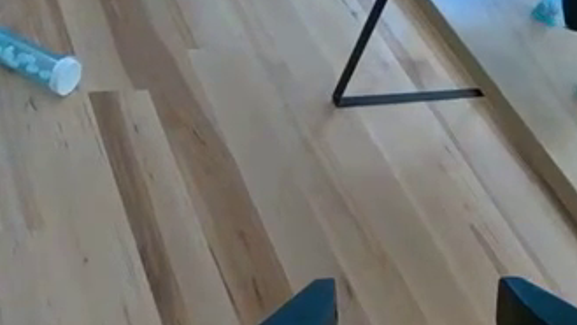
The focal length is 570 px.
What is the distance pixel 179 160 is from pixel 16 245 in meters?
0.122

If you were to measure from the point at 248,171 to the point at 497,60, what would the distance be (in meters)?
0.200

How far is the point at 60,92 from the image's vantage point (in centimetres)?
43.8

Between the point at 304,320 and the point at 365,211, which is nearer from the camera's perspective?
the point at 304,320

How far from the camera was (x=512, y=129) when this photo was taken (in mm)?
348

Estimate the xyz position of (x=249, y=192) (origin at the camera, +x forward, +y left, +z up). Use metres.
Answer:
(0.432, 0.027, -0.023)

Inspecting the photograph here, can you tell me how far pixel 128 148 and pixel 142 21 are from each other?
0.148 m

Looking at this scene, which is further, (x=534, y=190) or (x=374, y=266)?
(x=534, y=190)

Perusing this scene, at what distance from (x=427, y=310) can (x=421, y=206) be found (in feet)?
0.331

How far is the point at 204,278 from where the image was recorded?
37.4 cm

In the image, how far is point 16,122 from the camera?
0.415m

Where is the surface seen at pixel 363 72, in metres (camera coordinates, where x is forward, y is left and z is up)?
(0.574, -0.078, 0.089)

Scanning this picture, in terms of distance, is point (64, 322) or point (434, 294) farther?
point (434, 294)

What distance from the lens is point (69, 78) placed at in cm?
44.0

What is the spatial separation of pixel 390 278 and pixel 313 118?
0.164 meters

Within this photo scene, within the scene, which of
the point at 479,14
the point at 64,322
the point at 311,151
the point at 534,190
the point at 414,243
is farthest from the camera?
the point at 534,190

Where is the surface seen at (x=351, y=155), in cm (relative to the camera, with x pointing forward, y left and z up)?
(49.0, -5.6, 0.6)

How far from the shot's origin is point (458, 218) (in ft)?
1.569

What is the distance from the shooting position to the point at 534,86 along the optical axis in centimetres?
37.0

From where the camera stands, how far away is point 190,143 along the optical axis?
0.448 m

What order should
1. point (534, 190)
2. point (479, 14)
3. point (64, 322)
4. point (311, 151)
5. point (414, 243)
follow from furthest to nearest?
point (534, 190) → point (311, 151) → point (414, 243) → point (479, 14) → point (64, 322)

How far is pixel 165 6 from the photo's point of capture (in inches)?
21.61

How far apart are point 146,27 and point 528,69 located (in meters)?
0.322
